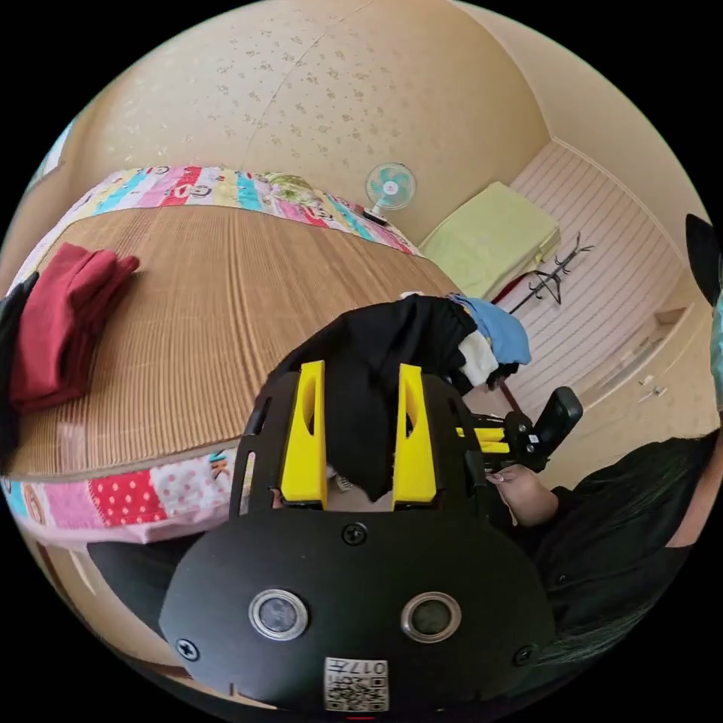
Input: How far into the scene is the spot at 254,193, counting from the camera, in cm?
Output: 66.8 cm.
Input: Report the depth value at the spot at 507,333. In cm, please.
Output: 70.0 cm.
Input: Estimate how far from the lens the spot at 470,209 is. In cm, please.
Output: 156.0 cm.
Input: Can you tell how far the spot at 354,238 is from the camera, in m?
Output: 0.848 m.
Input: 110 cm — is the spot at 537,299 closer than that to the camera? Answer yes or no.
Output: No.
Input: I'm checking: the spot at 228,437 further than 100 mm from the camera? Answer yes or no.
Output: Yes.
